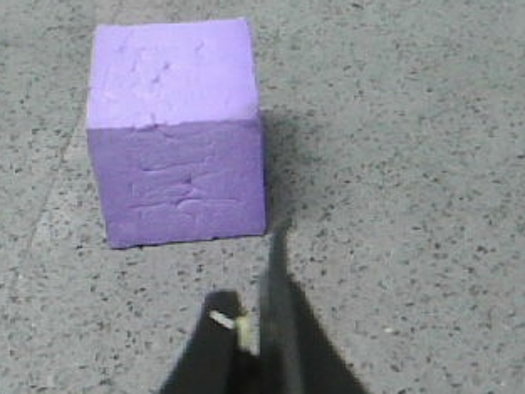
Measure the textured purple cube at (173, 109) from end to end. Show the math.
Real size ≈ 8.0 cm
Edges: (169, 24), (180, 240)
Size in the image = √((180 − 169)² + (240 − 24)²) = 216 px
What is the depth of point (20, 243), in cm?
31.0
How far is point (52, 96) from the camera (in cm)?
37.6
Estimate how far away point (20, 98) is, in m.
0.376
